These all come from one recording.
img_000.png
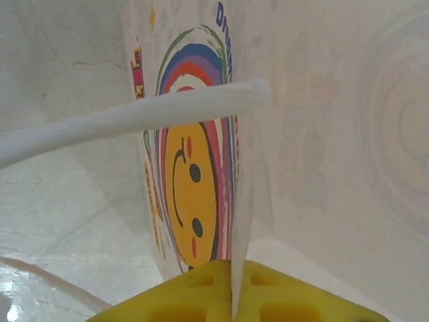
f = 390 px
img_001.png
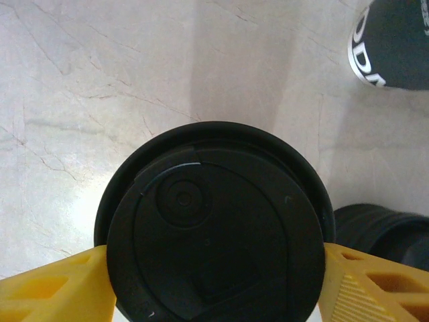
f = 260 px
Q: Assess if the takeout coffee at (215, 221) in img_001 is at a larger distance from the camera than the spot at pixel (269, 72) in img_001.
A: No.
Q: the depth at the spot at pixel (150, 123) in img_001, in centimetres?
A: 20.5 cm.
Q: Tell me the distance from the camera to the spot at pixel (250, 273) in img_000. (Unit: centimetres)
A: 8.3 cm.
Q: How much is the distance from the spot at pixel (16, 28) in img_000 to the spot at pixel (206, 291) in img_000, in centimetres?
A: 27.5 cm.
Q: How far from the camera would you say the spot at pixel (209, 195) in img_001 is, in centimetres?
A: 8.2 cm.
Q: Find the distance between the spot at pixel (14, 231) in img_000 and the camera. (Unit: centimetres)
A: 30.1 cm.
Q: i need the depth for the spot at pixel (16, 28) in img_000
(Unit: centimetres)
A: 27.8 cm.
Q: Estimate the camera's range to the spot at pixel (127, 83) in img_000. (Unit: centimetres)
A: 31.1 cm.
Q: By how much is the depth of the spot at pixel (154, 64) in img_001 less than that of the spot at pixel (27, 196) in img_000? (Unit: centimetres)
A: 10.2 cm.
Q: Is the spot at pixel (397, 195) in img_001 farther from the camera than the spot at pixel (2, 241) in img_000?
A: No.
